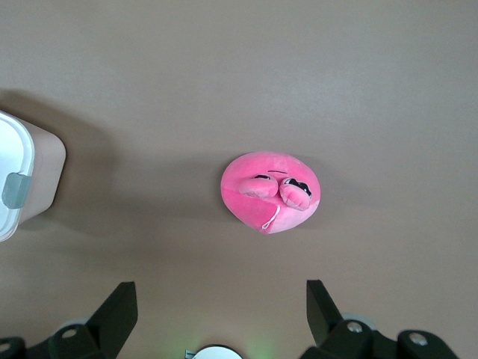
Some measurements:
The move that takes the tool tip to the toy at 270,191, in its own frame, is 5.9 centimeters right, 1.1 centimeters up and 27.8 centimeters forward.
